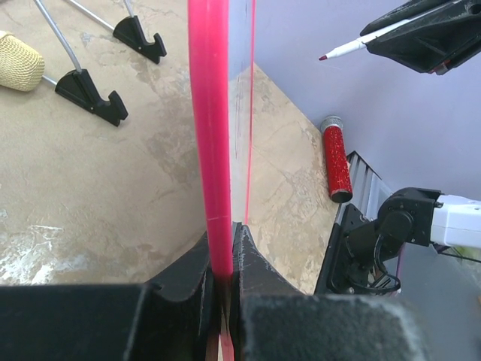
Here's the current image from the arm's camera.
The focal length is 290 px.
With the gripper at the image centre, which of its sides is more likely to bump the red glittery tube, left or right?
right

Would panning the wrist camera slightly left bring the red glittery tube nearer the image centre?
no

